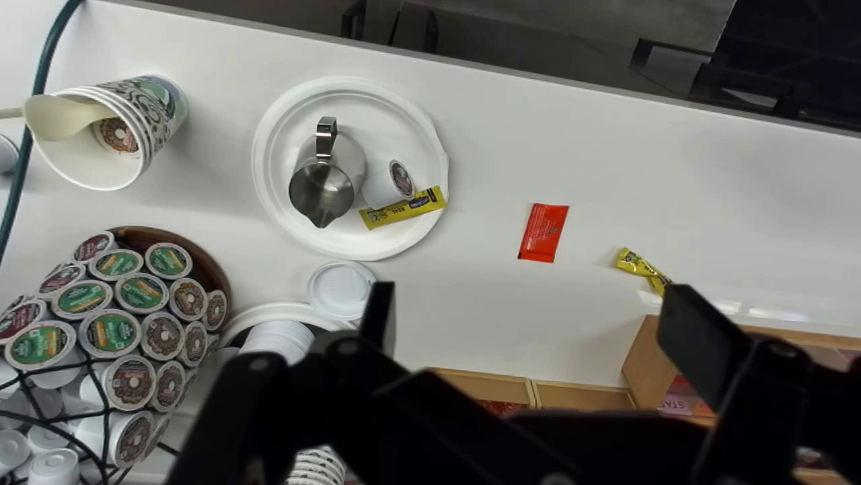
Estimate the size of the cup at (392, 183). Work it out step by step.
True size ≈ 5.7 cm
Edge pixels: (364, 198), (409, 175)
Size in pixels = √((409 − 364)² + (198 − 175)²) = 51 px
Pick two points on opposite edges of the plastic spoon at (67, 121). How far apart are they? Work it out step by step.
True size ≈ 3.2 cm
Edge pixels: (65, 138), (71, 99)
Size in pixels = √((71 − 65)² + (138 − 99)²) = 39 px
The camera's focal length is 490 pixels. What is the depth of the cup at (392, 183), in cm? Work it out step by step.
Distance = focal length × true size ÷ size in pixels = 490 × 5.7 ÷ 51 = 54.8 cm
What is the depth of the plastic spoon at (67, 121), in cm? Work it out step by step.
Distance = focal length × true size ÷ size in pixels = 490 × 3.2 ÷ 39 = 40.2 cm
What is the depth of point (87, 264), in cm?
53.6
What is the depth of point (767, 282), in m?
0.685
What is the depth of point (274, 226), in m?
0.613
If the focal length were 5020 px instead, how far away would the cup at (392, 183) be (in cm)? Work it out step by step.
Distance = focal length × true size ÷ size in pixels = 5020 × 5.7 ÷ 51 = 561.1 cm
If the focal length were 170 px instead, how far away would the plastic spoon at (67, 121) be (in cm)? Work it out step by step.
Distance = focal length × true size ÷ size in pixels = 170 × 3.2 ÷ 39 = 13.9 cm
